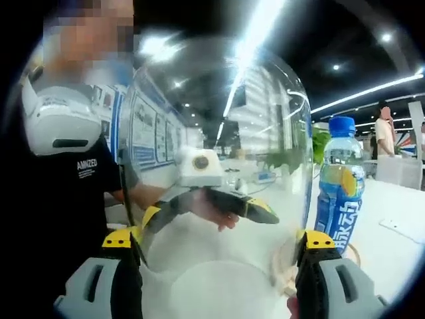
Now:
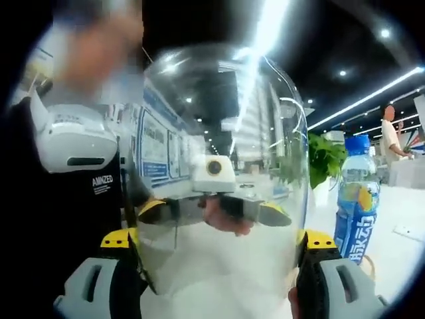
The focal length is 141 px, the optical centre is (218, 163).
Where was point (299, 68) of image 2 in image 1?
[291, 58]
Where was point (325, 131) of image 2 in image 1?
[314, 122]
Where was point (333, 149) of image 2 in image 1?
[319, 136]
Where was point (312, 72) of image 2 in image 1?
[304, 63]
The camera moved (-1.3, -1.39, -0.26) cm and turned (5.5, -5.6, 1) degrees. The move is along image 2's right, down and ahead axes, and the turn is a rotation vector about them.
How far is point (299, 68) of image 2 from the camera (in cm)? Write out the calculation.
Same point in image 1: (291, 58)
Lens distortion: too large to triangulate
Depth by eye ≈ 191.2 cm
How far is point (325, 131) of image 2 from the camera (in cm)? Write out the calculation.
Same point in image 1: (314, 122)
Lens distortion: too large to triangulate
Depth by eye ≈ 426.1 cm
